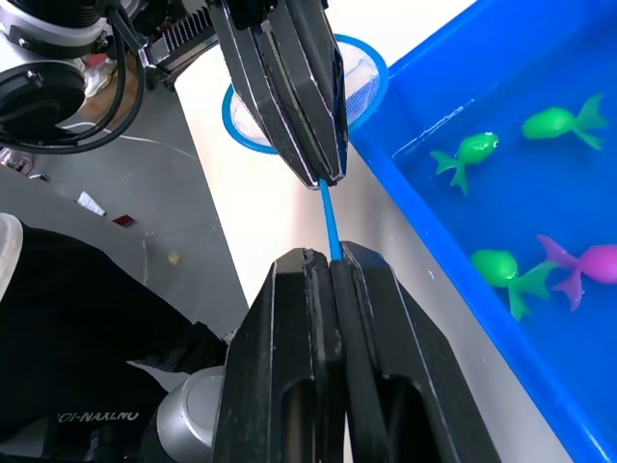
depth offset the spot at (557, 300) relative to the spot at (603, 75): -0.041 m
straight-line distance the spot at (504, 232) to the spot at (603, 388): 0.083 m
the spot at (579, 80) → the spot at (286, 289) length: 0.252 m
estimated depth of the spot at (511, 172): 0.222 m
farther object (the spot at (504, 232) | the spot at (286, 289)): the spot at (504, 232)
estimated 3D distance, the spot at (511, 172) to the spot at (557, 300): 0.080 m
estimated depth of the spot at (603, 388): 0.159 m
